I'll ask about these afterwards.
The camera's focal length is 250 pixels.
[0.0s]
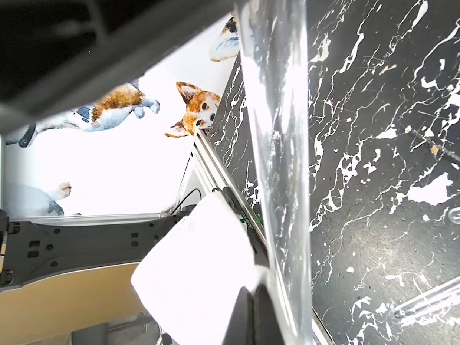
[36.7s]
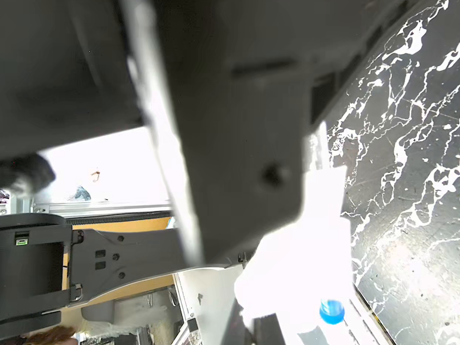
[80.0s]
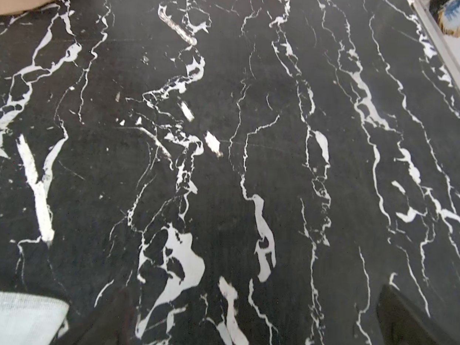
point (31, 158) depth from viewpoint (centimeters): 18.8
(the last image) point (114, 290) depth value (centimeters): 15.8
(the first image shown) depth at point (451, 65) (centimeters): 22.3
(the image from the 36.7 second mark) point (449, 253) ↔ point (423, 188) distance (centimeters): 7.2
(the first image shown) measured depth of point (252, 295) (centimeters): 8.9
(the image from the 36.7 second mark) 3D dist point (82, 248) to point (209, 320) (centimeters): 53.4
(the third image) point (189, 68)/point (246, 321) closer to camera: point (246, 321)
